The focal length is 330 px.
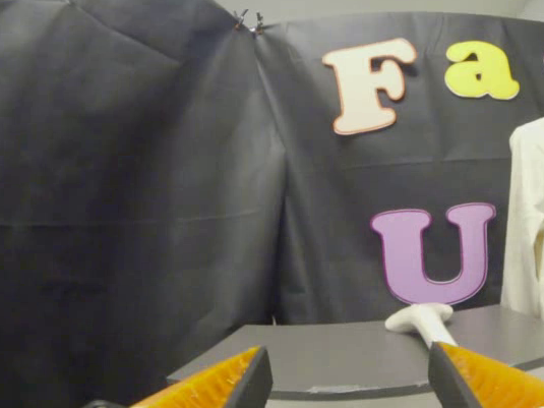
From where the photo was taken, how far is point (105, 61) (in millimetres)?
481

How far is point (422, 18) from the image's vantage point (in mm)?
880

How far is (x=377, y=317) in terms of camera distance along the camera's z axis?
2.656 feet

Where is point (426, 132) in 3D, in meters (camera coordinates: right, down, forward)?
(0.409, -0.227, 0.812)

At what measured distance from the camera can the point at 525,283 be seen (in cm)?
42.7

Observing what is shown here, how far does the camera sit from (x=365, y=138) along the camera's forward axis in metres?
0.86

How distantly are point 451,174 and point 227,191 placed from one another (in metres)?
0.57

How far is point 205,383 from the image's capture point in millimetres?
118

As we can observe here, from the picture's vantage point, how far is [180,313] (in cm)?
57.1

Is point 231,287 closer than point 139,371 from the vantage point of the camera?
No

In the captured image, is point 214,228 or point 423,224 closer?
point 214,228

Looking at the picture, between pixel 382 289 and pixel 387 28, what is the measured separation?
3.054ft

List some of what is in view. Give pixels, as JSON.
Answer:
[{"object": "counter", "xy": [324, 359]}, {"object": "steamer", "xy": [421, 318]}]

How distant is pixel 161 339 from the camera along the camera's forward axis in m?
0.53

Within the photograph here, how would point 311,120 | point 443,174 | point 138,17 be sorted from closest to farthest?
point 138,17, point 443,174, point 311,120

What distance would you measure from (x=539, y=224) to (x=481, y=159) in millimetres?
424

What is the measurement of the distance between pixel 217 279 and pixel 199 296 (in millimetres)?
56

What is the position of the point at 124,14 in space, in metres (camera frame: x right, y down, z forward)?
(-0.317, -0.408, 0.499)
